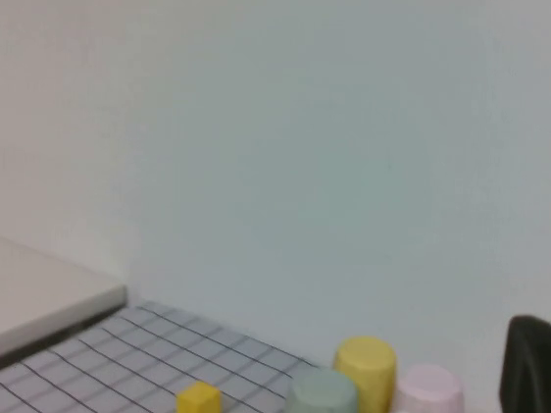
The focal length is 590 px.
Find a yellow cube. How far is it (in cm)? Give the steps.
Pixel: (199, 401)
Edges: (177, 401), (220, 401)
Size in pixels = 220 - 177 = 43 px
Physical size ≈ 4.2 cm
Distance from the camera = focal length · physical size / size in pixels = 590 · 4.2 / 43 = 57.6 cm
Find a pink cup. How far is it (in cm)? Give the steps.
Pixel: (429, 394)
Edges: (396, 393), (462, 393)
Size in pixels = 462 - 396 = 66 px
Physical size ≈ 5.2 cm
Distance from the camera = focal length · physical size / size in pixels = 590 · 5.2 / 66 = 46.5 cm
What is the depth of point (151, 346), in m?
0.73
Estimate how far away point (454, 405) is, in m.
0.47
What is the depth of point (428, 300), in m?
0.63
